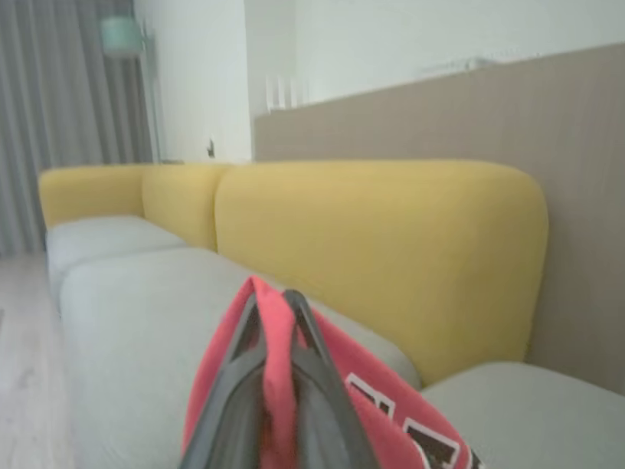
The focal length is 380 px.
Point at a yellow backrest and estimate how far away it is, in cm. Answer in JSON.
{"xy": [406, 241], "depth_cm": 74.5}
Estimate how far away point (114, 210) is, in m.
2.471
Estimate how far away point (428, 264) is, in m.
0.711
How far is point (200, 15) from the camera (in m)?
2.027
